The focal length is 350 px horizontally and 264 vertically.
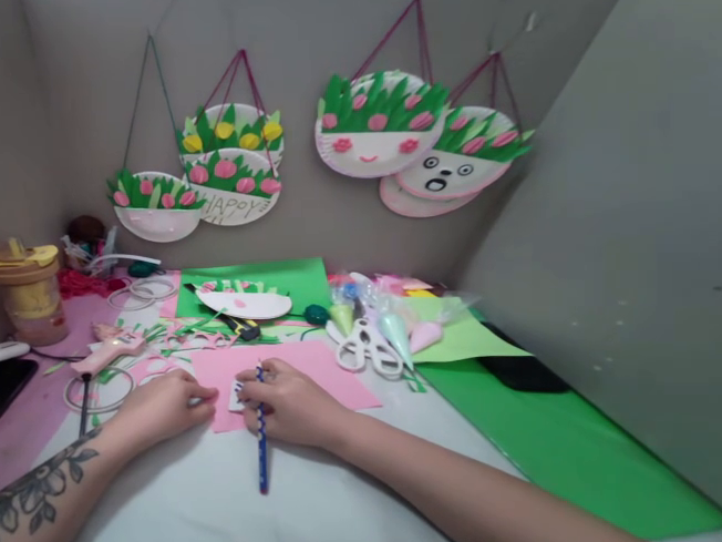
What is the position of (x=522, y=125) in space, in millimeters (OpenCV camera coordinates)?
(214, -287, 679)

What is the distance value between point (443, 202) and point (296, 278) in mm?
310

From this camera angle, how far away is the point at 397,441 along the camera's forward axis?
0.356 metres

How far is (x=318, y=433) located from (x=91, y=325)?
38.4 centimetres

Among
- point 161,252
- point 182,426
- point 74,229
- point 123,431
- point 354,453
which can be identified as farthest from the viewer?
point 161,252

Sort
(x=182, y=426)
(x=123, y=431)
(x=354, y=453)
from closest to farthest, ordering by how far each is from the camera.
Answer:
1. (x=123, y=431)
2. (x=182, y=426)
3. (x=354, y=453)

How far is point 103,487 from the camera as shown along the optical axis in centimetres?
22.4

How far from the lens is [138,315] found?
49.4 centimetres

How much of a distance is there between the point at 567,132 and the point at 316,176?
342 mm

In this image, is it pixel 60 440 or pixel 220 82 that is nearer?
pixel 60 440

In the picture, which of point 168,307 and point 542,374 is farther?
point 542,374

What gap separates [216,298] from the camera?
0.552 m

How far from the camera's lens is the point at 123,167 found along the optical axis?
0.512 metres

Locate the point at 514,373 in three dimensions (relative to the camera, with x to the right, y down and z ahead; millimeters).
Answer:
(191, 189, 609)

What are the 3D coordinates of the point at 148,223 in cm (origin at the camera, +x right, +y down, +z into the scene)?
(-37.9, -12.5, 57.4)

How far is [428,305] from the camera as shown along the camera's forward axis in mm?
706

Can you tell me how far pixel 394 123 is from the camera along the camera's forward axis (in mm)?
599

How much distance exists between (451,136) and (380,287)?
1.090ft

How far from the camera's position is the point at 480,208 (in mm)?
773

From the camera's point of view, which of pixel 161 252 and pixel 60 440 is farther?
pixel 161 252

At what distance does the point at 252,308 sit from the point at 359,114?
42.6 centimetres

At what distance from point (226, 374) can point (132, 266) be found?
0.382 m

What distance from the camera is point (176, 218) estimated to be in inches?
22.85
